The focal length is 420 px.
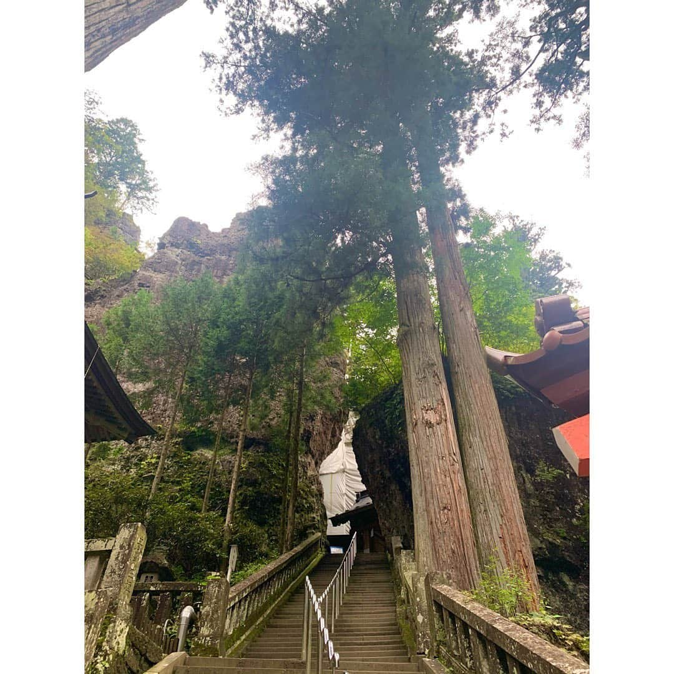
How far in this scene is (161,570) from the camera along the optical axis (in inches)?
261

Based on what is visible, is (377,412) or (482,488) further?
(377,412)

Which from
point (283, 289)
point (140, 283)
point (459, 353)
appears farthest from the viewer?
point (140, 283)

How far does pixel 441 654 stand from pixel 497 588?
2.07 ft

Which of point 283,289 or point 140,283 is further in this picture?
point 140,283

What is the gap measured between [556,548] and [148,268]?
60.9ft

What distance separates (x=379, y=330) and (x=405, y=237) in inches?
187

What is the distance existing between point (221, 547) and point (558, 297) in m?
7.23

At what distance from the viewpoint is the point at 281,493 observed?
1215 centimetres

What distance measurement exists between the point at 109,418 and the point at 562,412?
709 cm

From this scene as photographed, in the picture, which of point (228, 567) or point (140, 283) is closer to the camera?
point (228, 567)

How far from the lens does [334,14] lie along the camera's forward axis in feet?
18.9

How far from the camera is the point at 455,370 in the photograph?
487cm

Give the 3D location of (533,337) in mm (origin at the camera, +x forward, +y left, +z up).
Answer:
(9469, -4442, -7)

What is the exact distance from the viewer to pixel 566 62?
5203 millimetres

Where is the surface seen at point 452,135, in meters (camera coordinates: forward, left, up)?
(5.66, -1.57, 2.73)

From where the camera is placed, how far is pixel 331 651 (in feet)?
7.98

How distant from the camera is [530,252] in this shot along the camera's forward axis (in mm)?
11859

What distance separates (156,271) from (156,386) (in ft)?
32.5

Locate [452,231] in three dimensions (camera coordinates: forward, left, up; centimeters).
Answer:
(569, -157, 143)

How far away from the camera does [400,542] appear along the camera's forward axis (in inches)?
308

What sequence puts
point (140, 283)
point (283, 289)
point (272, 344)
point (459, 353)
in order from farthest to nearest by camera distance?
point (140, 283) > point (272, 344) > point (283, 289) > point (459, 353)

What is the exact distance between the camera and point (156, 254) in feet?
65.6
